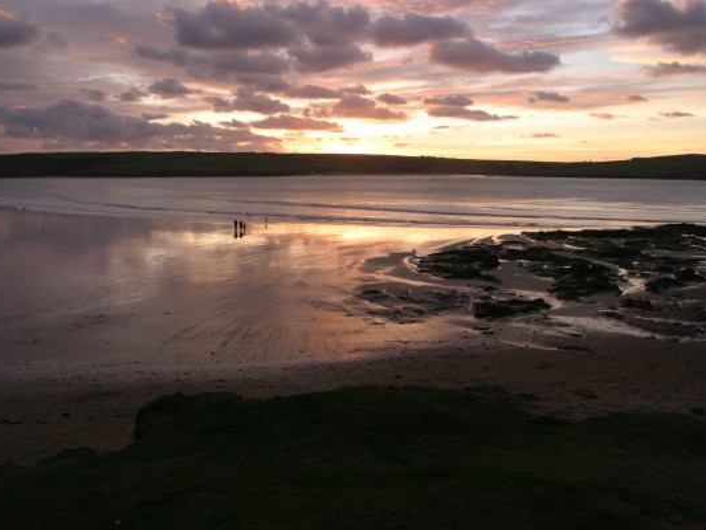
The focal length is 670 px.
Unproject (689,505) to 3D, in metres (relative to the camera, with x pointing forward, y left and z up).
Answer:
(6.57, -3.30, -2.36)

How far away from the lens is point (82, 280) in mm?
25028

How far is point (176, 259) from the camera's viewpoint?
30.8 metres

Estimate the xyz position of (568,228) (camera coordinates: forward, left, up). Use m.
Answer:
(53.72, -17.31, 2.92)

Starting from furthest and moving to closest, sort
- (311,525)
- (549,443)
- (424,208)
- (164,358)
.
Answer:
(424,208)
(164,358)
(549,443)
(311,525)

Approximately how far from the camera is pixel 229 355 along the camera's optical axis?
614 inches

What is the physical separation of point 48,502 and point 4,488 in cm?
87

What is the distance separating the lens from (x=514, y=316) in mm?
19770

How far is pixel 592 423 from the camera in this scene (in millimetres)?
9213

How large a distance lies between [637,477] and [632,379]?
695 cm

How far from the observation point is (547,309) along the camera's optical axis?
20884 millimetres

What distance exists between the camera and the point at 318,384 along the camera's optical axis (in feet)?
43.8

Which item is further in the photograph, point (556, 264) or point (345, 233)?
point (345, 233)

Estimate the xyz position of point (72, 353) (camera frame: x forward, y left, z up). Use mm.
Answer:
(15763, 6559, -2058)

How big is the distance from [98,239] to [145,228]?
7.20 metres

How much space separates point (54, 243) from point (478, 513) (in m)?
35.1

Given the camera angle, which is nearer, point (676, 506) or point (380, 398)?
point (676, 506)

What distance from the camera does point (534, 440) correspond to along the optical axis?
859 centimetres

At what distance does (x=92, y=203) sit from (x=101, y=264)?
175 feet

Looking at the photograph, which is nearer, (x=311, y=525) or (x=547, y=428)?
(x=311, y=525)

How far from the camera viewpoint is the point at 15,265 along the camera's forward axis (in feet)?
93.0

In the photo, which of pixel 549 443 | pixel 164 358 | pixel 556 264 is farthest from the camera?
pixel 556 264

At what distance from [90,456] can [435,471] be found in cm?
425
